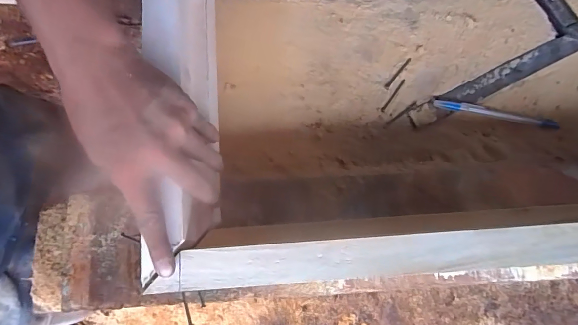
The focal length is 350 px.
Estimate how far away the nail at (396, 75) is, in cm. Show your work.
Edges: (409, 57), (385, 88)
Actual size across the line of sight ≈ 4.8 cm
Size in the image = sqrt((409 - 385)^2 + (88 - 57)^2) = 39 px
Distance from the camera = focal length * actual size / size in the image = 350 * 4.8 / 39 = 43.1 cm
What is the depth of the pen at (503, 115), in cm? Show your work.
Edges: (433, 102), (558, 124)
Actual size across the line of sight ≈ 15.0 cm
Size in the image = sqrt((558 - 433)^2 + (124 - 102)^2) = 127 px
Distance from the camera = focal length * actual size / size in the image = 350 * 15.0 / 127 = 41.3 cm
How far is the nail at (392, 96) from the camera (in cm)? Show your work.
Edges: (404, 79), (381, 111)
Actual size across the line of sight ≈ 4.8 cm
Size in the image = sqrt((404 - 381)^2 + (111 - 79)^2) = 39 px
Distance from the camera = focal length * actual size / size in the image = 350 * 4.8 / 39 = 43.1 cm
